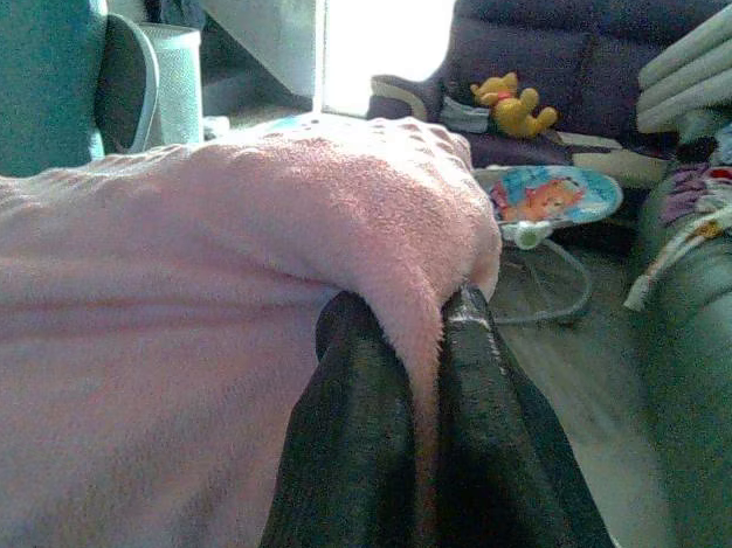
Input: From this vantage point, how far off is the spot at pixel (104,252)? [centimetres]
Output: Maybe 11.7 cm.
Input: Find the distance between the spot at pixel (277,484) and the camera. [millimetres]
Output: Maybe 59 mm.
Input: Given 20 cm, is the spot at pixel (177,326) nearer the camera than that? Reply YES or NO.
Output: YES.
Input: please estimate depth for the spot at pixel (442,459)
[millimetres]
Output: Estimated at 62 mm.
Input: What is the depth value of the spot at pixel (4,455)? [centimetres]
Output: I'd say 9.2 cm.
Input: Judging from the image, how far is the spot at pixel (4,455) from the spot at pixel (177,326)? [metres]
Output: 0.039 m
